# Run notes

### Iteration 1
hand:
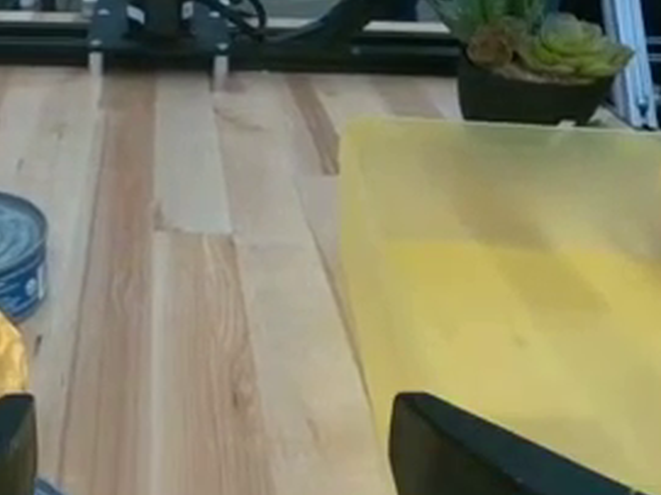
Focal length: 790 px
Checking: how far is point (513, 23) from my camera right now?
Its depth is about 56.4 cm.

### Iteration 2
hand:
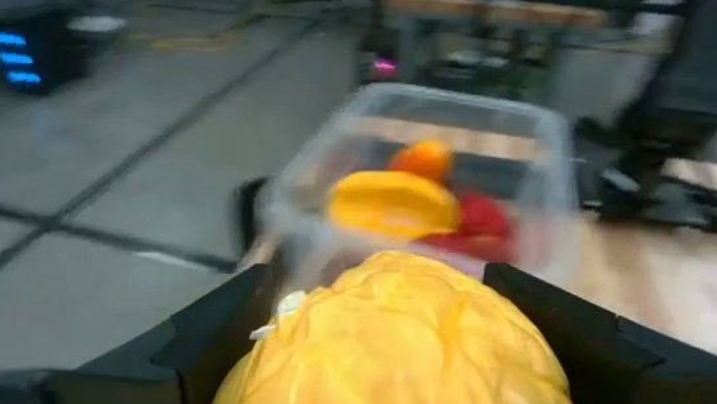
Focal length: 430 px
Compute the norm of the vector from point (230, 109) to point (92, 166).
That's roughly 91.5 cm.
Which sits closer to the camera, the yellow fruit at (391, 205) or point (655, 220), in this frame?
The yellow fruit at (391, 205), I think.

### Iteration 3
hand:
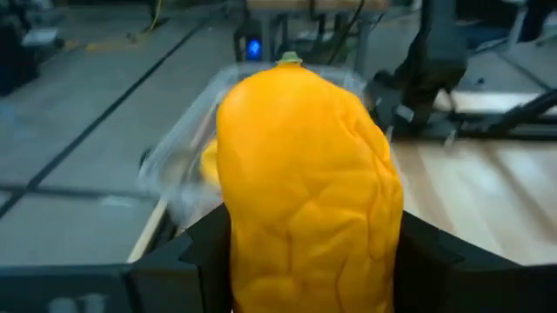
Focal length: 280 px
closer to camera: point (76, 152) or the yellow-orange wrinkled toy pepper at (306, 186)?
The nearer one is the yellow-orange wrinkled toy pepper at (306, 186).
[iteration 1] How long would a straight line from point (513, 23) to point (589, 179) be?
Somewhere around 15.8 cm.
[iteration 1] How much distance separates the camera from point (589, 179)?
Approximately 45.4 cm.

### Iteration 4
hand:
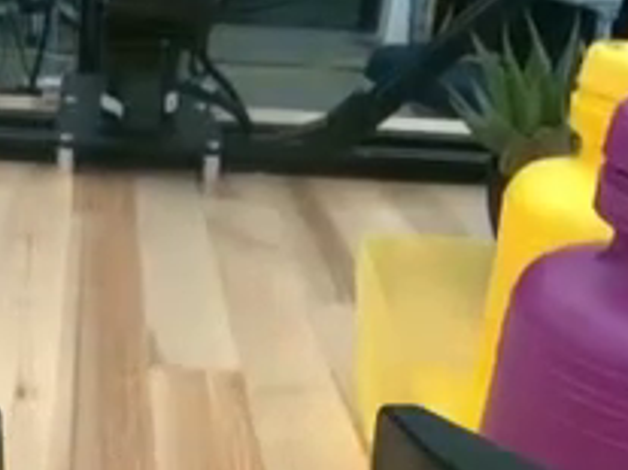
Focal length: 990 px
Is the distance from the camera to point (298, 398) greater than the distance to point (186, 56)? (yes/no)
No.
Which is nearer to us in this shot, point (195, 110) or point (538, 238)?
That would be point (538, 238).
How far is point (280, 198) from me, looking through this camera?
Its depth is about 73.5 cm.
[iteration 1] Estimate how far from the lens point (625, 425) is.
Approximately 34.0 cm.
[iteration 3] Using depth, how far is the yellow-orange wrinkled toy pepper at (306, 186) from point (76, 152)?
About 225.0 cm apart.
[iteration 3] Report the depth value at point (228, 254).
The camera is 8.2 cm from point (228, 254).
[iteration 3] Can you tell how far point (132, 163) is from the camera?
Depth: 176.1 cm.
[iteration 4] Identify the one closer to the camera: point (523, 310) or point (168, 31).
It's point (523, 310).
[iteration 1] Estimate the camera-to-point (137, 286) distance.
Close to 37.8 cm.
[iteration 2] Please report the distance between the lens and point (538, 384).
I'd say 7.9 cm.
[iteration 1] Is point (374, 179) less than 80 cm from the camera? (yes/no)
Yes.
